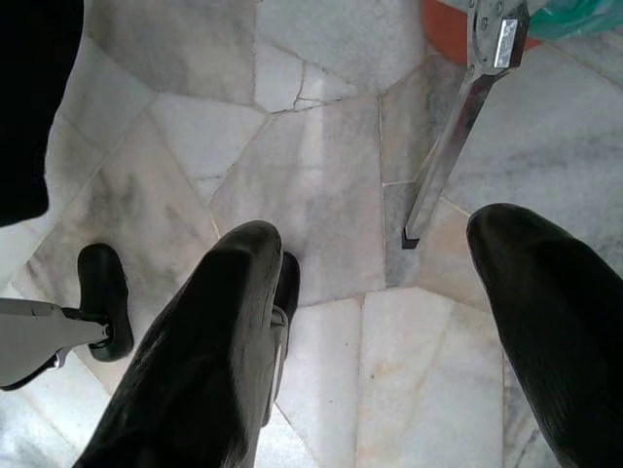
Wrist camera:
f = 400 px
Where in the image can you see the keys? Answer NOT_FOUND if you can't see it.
NOT_FOUND
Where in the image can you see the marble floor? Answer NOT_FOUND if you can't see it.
(321, 175)
